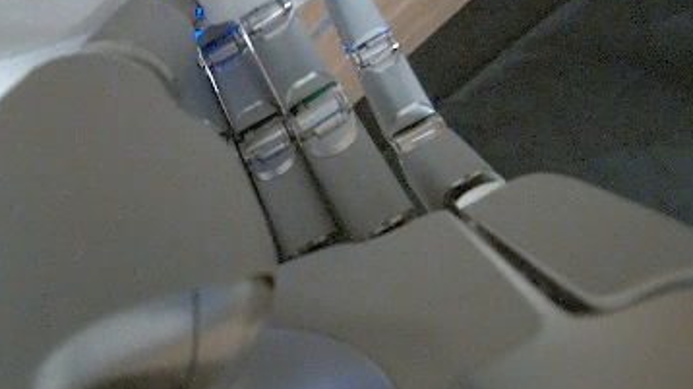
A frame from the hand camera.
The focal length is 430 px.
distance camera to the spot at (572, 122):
48.7 centimetres
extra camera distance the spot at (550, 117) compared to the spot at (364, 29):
35.4 centimetres
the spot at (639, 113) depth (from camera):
46.8 centimetres
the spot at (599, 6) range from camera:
46.3 centimetres
